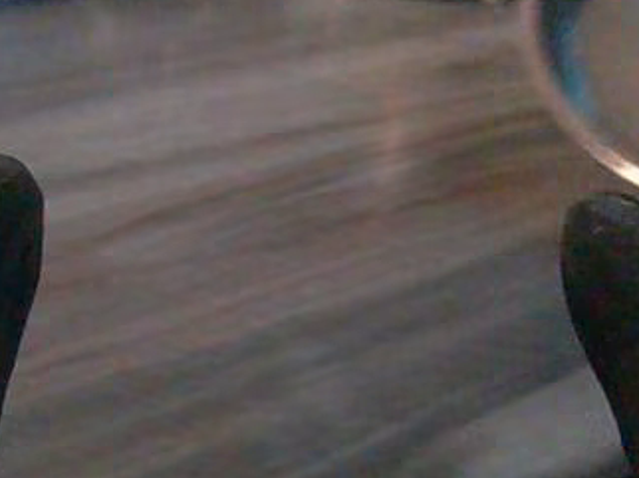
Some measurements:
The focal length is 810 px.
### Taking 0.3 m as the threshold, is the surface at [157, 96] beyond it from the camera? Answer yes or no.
yes

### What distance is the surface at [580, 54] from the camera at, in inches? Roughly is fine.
Close to 12 in.

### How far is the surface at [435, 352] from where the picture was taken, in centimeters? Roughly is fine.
Maybe 24 cm.

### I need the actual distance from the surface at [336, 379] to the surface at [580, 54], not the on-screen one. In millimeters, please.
~158 mm

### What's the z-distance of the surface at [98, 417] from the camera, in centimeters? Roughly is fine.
I'd estimate 21 cm.

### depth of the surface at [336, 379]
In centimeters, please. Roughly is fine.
Depth: 23 cm.

